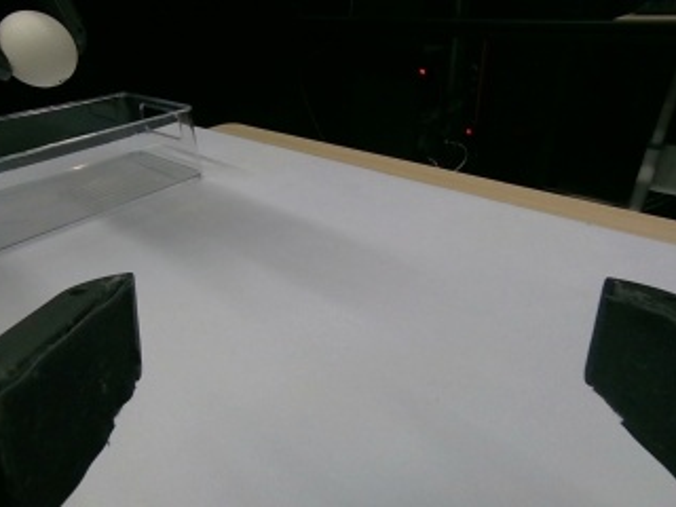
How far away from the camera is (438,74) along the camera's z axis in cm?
162.9

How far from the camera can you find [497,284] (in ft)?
1.05

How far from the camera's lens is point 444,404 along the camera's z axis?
0.23 metres

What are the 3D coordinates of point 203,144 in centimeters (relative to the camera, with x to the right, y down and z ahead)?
(-18.4, -14.9, 62.0)

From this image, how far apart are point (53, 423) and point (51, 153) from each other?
395mm

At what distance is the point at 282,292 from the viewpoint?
32.0 cm

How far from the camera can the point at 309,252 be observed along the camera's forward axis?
1.202 ft

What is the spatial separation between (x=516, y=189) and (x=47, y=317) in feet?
1.63

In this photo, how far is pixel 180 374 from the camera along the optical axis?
256mm

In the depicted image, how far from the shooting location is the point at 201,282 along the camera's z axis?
33.5cm

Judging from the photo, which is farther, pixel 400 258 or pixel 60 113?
pixel 60 113

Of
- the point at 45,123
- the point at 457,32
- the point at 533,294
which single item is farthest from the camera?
the point at 457,32

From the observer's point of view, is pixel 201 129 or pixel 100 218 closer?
pixel 100 218

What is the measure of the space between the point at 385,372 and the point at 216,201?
0.28m

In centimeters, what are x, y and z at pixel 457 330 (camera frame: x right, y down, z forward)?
(7.2, 4.7, 28.1)

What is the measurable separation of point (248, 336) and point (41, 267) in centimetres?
20.5

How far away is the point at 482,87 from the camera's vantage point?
167.6 centimetres

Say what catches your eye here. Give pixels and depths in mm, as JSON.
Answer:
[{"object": "ball", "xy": [36, 49], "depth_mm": 242}]
